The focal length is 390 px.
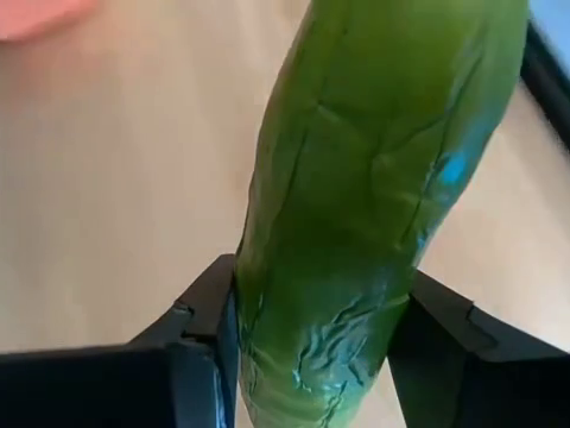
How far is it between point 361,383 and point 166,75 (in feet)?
1.035

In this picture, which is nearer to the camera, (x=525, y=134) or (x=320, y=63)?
(x=320, y=63)

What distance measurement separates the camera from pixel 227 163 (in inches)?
12.07

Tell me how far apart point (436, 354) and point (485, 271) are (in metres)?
0.225

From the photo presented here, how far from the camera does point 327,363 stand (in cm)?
8.5

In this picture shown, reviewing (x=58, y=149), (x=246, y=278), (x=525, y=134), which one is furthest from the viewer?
(x=58, y=149)

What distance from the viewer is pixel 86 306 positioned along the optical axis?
288mm

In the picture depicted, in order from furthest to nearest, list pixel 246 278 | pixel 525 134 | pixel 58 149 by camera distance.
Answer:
pixel 58 149, pixel 525 134, pixel 246 278

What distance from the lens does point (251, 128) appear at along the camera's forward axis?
1.025ft

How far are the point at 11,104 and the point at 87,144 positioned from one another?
0.305 feet

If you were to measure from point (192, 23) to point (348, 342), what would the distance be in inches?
13.58

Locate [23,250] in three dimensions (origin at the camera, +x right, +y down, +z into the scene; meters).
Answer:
(-0.214, 0.030, 0.304)

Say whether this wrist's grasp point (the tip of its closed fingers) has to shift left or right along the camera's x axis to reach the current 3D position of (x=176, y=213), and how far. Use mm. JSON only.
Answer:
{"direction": "left", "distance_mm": 92}

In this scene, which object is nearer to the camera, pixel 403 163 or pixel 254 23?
pixel 403 163

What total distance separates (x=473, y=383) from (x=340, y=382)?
0.109ft

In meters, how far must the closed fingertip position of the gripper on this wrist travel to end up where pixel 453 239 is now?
0.202

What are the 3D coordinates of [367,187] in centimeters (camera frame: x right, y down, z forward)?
(1.4, -0.5, 6.6)

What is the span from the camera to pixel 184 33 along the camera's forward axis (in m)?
0.343

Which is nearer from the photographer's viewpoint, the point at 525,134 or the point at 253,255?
the point at 253,255

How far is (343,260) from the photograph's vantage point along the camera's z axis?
72mm

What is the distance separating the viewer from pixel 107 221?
30.4cm

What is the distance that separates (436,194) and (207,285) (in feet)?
0.164

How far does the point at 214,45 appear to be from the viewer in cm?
33.7

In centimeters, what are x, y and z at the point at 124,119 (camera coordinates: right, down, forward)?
(-13.9, -8.1, 32.6)

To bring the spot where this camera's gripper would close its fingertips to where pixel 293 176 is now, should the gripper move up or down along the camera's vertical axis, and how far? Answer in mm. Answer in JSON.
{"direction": "up", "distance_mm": 25}

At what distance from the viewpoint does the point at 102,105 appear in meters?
0.331

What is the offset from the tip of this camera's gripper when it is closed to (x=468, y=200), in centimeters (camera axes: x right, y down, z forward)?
(12.7, -2.8, 17.3)
